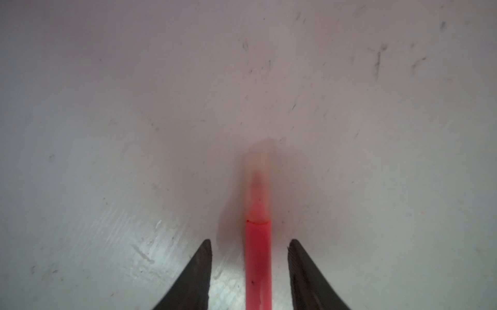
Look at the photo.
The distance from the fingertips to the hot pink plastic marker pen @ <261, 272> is 0.013 metres.
